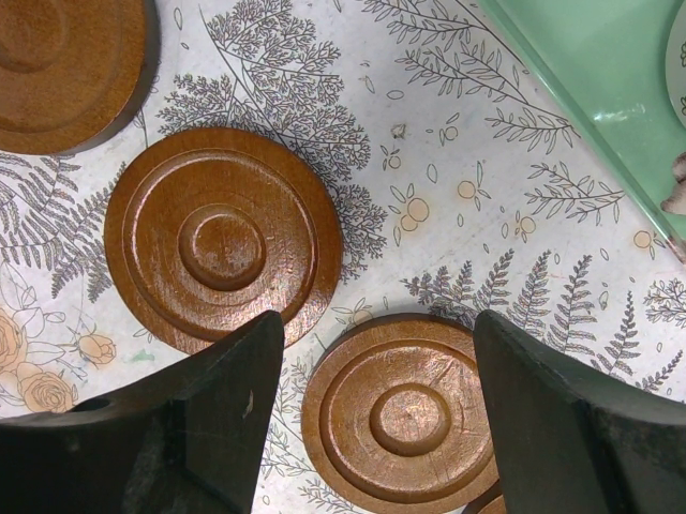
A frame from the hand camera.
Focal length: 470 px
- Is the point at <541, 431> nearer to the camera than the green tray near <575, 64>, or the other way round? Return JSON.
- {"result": "point at <541, 431>"}
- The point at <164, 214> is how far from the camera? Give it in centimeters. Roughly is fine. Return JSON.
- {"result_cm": 22}
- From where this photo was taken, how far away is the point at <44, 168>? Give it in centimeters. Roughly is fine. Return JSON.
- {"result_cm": 23}
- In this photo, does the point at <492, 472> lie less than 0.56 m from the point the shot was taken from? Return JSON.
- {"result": true}
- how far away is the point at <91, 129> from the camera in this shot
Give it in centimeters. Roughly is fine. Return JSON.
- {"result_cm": 21}
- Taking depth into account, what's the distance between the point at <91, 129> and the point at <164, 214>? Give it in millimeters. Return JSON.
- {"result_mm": 46}
